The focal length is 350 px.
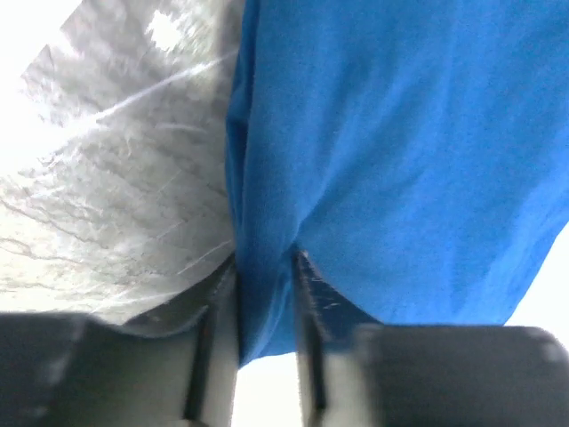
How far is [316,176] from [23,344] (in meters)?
0.118

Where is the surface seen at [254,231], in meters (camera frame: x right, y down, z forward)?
(-0.011, 0.006, 0.131)

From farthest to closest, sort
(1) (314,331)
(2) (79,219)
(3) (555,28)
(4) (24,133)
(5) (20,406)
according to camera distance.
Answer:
(3) (555,28) > (2) (79,219) > (4) (24,133) > (1) (314,331) > (5) (20,406)

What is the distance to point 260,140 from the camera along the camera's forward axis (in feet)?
0.405

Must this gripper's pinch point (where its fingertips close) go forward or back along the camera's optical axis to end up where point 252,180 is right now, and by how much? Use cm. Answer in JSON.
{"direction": "back", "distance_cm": 2.3}

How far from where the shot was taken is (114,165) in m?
0.134

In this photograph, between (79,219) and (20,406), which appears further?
(79,219)

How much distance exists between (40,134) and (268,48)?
8.4 centimetres

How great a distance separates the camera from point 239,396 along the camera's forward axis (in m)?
0.235

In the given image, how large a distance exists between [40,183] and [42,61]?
43 mm

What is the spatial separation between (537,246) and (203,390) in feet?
0.794

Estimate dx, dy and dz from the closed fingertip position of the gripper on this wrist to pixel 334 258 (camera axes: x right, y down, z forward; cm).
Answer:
(3.0, 0.3, 1.6)

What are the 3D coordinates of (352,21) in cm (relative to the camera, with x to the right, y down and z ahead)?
(2.5, -6.9, 12.3)

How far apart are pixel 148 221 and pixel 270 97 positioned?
75 millimetres

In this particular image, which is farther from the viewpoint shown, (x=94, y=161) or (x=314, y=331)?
(x=94, y=161)

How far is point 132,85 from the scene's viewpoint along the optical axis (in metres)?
0.123

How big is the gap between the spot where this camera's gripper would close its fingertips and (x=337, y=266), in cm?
3.8

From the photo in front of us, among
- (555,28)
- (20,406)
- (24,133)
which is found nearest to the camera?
(20,406)

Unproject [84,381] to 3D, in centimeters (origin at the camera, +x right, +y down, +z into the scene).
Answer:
(-2.2, 1.8, 3.7)

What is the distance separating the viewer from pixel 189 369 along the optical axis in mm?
64

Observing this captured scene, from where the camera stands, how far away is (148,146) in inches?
5.31

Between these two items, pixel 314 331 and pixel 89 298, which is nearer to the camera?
pixel 314 331

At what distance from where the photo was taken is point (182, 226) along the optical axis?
6.14 inches

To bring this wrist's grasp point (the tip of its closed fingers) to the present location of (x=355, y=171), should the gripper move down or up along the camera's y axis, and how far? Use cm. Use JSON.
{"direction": "up", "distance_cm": 3.7}

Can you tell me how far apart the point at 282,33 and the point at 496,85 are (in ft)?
0.370

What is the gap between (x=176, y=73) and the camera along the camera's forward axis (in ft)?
0.411

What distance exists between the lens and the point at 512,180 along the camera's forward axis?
0.190 m
